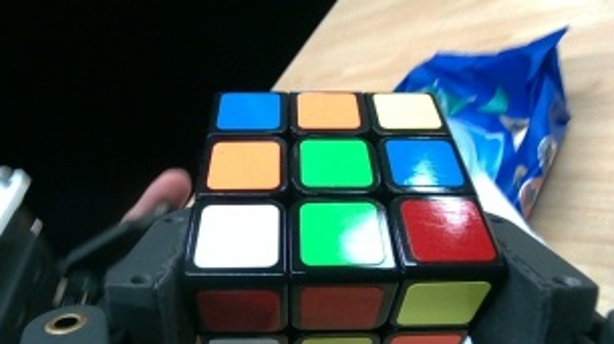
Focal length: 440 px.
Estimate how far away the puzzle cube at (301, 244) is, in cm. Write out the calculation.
True size ≈ 5.5 cm
Edges: (185, 246), (491, 241)
Size in the image = √((491 - 185)² + (246 - 241)²) = 306 px
Distance = focal length × true size / size in the image = 440 × 5.5 / 306 = 7.9 cm
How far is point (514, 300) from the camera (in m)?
0.07
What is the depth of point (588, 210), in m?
0.20
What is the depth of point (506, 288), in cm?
7.7
